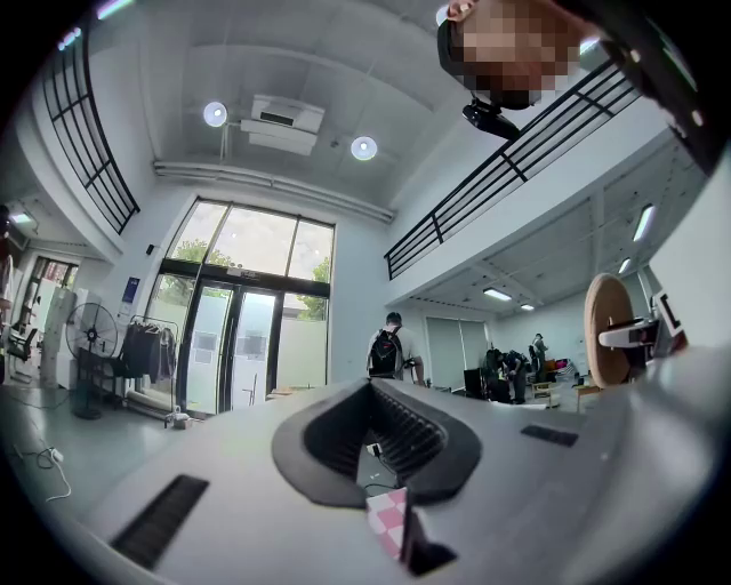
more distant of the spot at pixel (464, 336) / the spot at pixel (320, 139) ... the spot at pixel (464, 336)
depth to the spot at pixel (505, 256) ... 2.34 m
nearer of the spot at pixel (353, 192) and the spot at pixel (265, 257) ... the spot at pixel (265, 257)
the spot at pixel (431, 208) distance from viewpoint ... 3.07 m
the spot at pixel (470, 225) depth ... 2.01 m
